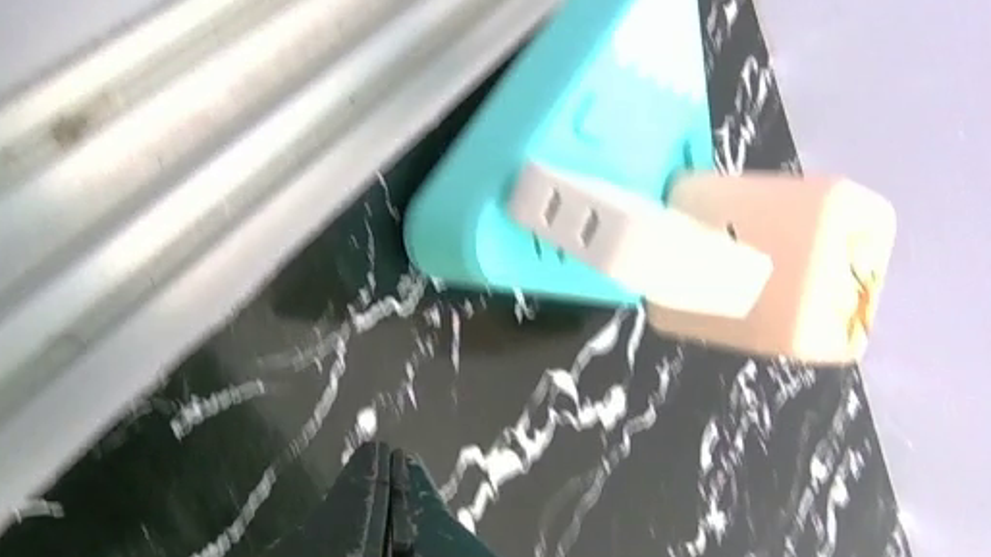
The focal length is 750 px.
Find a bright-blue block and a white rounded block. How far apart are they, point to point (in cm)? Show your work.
Bright-blue block: pixel (602, 99), depth ≈ 22.3 cm
White rounded block: pixel (826, 228), depth ≈ 22.2 cm
Difference across the image ≈ 7.7 cm
Depth difference = 22.3 − 22.2 = 0.1 cm
Straight-line distance = √(difference across the image² + depth difference²) = √(7.7² + 0.1²) = 7.7 cm
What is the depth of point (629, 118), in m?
0.232
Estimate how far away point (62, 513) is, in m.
0.162
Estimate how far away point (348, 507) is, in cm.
9.8
